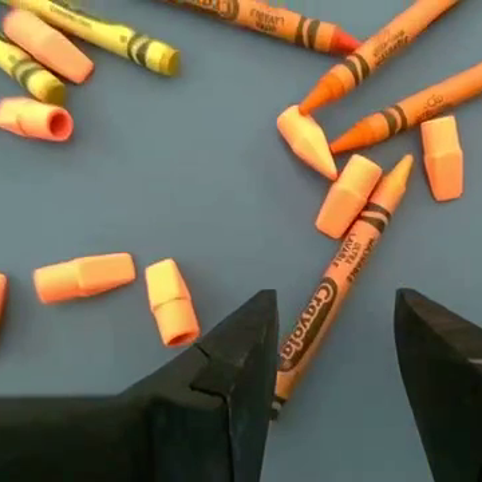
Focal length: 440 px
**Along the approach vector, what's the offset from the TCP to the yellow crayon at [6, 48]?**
approximately 46 mm

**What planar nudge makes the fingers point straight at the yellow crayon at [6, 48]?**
99 mm left / 64 mm up

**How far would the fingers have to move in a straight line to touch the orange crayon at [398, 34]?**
approximately 90 mm

